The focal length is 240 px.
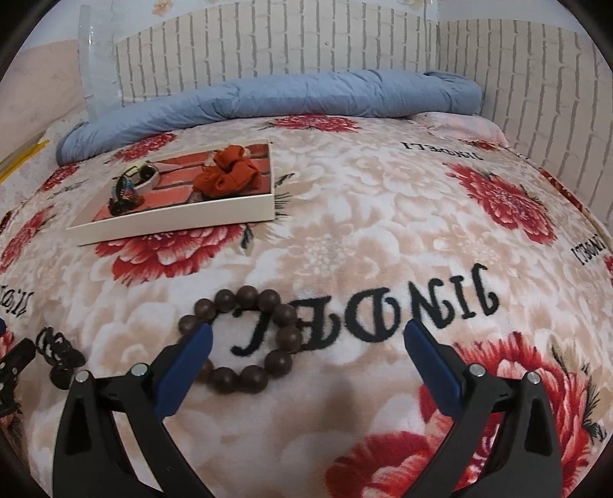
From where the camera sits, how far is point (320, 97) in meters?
0.690

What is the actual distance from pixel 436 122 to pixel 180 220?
83.6 cm

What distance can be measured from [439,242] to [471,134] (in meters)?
0.743

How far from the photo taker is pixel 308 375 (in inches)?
5.53

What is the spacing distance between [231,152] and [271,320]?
0.235 m

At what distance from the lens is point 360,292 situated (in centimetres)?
19.1

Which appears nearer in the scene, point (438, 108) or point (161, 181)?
point (161, 181)

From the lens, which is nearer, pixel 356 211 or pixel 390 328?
pixel 390 328

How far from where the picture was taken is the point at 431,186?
33.7 cm

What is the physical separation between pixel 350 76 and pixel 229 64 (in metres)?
0.642

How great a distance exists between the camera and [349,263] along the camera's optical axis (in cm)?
21.5

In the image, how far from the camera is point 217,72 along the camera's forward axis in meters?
0.886

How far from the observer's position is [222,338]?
0.163 meters

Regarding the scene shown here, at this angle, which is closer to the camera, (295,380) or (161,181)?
(295,380)

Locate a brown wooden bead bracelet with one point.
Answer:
[245,341]

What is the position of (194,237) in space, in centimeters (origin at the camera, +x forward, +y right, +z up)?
(25.5, -13.2, 1.6)

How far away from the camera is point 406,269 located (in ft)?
0.683

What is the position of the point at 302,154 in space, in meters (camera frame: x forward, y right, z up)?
(0.425, -0.009, 0.185)
